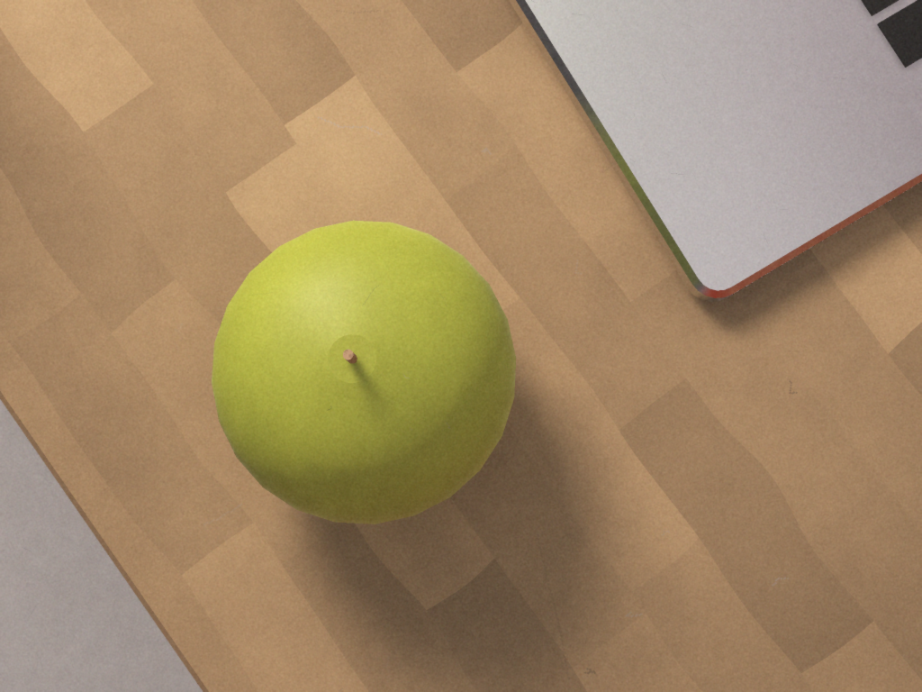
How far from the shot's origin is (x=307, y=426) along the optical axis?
0.298 m

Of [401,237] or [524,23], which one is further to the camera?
[524,23]

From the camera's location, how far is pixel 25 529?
4.271ft

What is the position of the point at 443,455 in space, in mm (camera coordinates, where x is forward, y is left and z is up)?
(306, 4, -28)

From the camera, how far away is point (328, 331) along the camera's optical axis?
298mm

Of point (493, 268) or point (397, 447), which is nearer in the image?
point (397, 447)

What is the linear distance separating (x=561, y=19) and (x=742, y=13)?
5.6 cm

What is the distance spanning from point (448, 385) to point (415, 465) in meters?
0.022

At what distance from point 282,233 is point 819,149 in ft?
0.549

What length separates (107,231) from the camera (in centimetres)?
37.8

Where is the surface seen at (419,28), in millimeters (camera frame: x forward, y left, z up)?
(385, 13, 101)

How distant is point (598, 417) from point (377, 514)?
88 mm

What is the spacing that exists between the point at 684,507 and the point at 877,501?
59 mm

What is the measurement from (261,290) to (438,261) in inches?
1.82

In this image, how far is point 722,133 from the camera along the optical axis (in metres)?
0.368

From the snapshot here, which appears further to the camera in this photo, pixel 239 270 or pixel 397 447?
pixel 239 270

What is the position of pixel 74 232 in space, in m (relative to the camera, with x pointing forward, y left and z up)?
(0.378, 0.121, 0.035)

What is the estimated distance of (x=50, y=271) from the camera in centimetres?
37.7

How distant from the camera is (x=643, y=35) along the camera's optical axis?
1.219ft

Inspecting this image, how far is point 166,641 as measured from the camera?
1.288 metres

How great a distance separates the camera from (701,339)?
0.373 meters
